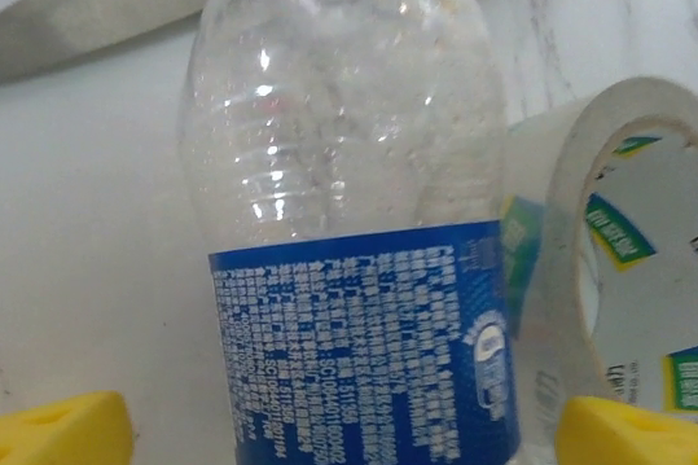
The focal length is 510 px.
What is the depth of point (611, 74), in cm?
20.0
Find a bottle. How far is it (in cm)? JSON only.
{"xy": [341, 143], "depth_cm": 7.6}
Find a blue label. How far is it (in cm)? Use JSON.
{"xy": [367, 342], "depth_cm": 7.5}
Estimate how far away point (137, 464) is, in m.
0.11
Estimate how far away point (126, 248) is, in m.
0.11
